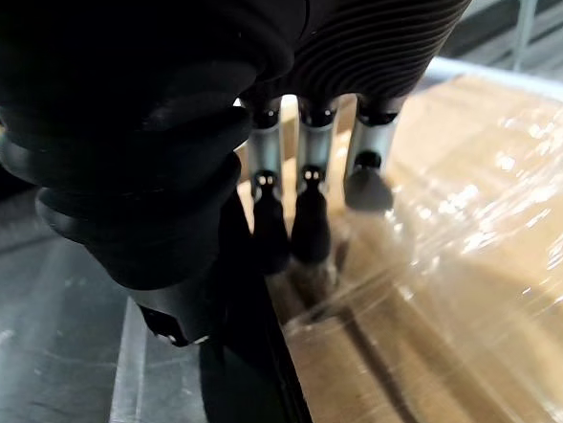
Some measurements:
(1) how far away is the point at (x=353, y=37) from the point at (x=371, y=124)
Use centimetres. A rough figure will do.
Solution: 5
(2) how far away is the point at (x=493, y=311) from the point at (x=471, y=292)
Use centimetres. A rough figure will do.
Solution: 1
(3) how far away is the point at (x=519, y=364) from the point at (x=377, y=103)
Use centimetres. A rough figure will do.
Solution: 11
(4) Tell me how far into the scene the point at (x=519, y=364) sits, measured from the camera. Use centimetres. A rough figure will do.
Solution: 11
